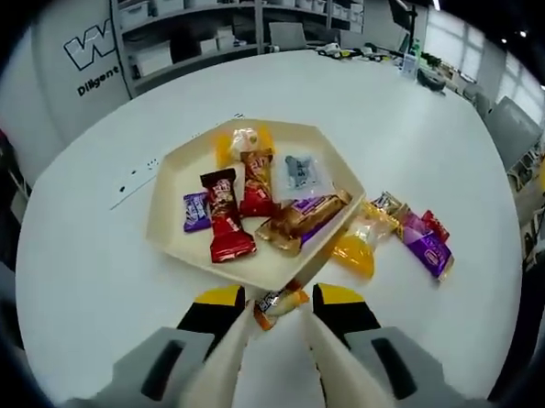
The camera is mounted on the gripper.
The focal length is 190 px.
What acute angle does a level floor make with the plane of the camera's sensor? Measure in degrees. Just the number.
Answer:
38
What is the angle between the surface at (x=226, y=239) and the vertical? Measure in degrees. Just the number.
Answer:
80
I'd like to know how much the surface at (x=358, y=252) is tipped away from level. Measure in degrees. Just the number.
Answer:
38
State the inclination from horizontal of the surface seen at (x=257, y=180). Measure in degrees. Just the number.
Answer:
5
